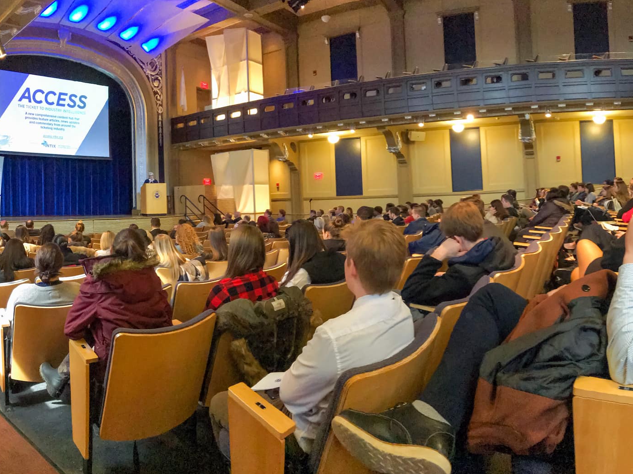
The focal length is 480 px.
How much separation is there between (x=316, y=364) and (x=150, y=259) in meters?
1.21

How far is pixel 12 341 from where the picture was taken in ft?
8.11

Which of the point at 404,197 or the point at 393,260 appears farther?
the point at 404,197

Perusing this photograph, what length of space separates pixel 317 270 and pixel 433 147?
1084 cm

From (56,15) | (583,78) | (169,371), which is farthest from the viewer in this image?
(56,15)

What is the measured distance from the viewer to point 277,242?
5.86 m

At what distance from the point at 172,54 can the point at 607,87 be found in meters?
11.5

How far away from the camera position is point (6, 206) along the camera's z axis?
13204 mm

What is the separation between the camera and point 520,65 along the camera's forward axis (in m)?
9.69

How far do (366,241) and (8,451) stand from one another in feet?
6.49

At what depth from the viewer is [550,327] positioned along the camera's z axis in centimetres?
112

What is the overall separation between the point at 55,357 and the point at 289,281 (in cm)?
133

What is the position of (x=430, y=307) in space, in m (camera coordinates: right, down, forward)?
(0.53, 0.33, 2.23)

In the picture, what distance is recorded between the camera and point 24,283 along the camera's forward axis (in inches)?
118

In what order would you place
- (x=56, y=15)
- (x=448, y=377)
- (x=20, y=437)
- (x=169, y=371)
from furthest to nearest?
(x=56, y=15), (x=20, y=437), (x=169, y=371), (x=448, y=377)

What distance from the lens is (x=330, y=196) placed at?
14.1 metres

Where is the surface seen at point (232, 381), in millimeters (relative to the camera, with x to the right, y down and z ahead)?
(-378, 650, 2177)

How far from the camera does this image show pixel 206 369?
2.10 m

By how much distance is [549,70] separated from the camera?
31.5 ft

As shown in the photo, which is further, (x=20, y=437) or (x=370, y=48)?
(x=370, y=48)

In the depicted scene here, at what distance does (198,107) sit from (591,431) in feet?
50.4

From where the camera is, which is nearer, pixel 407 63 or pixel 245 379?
pixel 245 379

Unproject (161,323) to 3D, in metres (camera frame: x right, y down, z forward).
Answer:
(-0.71, 0.39, 2.20)
